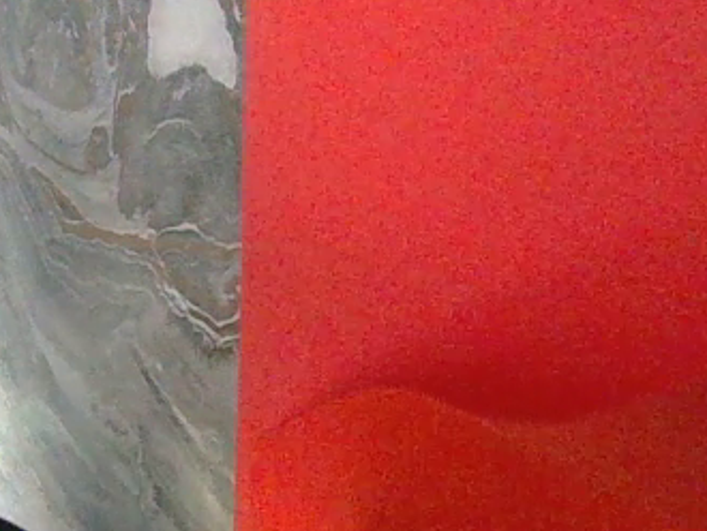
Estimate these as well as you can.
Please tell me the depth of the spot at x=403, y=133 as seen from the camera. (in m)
Maybe 0.079 m.
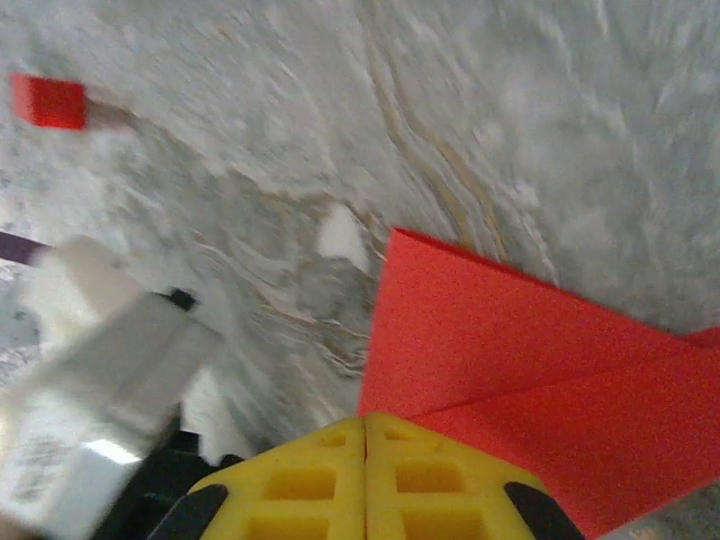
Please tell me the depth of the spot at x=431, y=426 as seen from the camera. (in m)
Maybe 0.113 m.
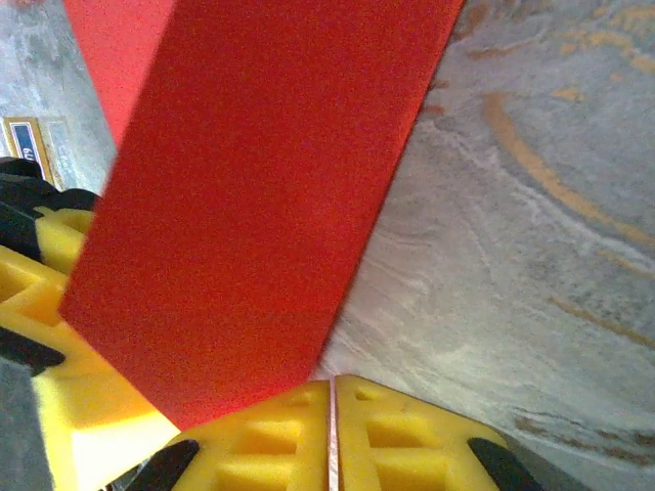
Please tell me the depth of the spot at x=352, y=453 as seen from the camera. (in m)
Maybe 0.060 m.
